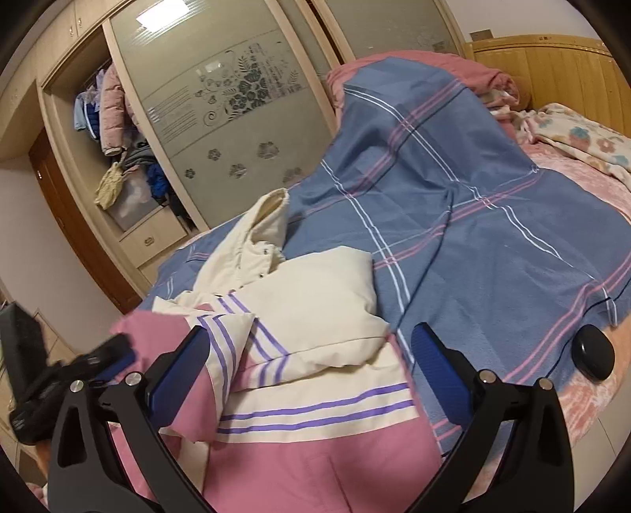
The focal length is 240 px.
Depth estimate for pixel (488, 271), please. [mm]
Around 280 millimeters.
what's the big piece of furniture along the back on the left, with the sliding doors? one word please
wardrobe
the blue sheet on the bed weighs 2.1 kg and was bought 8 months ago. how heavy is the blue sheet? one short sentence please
the blue sheet weighs 2.1 kg.
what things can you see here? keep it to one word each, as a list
bed, sheet, hoodie, wardrobe, clothes, drawer, headboard, gripper, floor
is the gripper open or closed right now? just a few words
it's open
